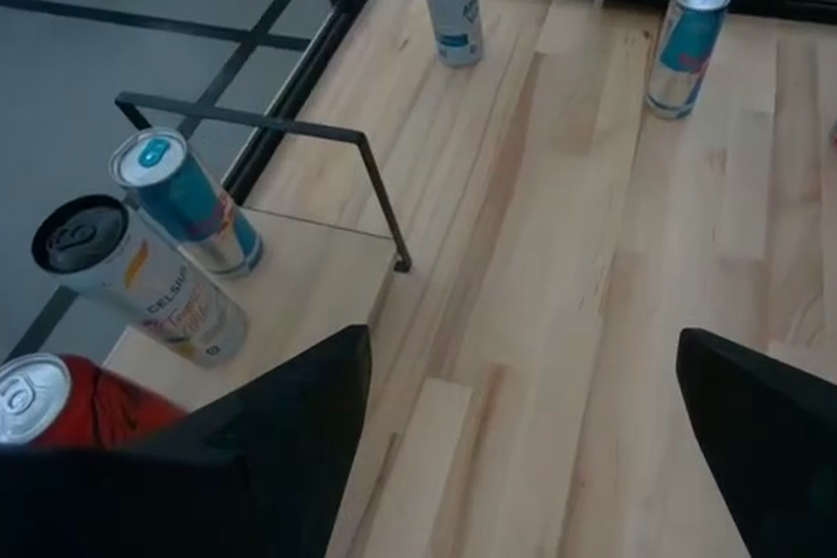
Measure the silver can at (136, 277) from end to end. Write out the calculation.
Actual size: about 16.0 cm
Endpoints: (53, 214), (236, 352)
Size in the image = sqrt((236 - 53)^2 + (352 - 214)^2) = 229 px
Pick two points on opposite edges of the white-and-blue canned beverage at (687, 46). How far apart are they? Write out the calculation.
Actual size: about 5.1 cm
Endpoints: (660, 37), (710, 54)
Size in the image = sqrt((710 - 660)^2 + (54 - 37)^2) = 53 px
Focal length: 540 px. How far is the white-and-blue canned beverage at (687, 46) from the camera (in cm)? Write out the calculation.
Depth = focal length * actual size / size in the image = 540 * 5.1 / 53 = 52.0 cm
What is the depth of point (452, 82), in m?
0.641
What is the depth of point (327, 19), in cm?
69.2
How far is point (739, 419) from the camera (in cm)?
8.7
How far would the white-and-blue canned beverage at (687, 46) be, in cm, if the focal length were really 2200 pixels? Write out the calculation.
Depth = focal length * actual size / size in the image = 2200 * 5.1 / 53 = 211.7 cm
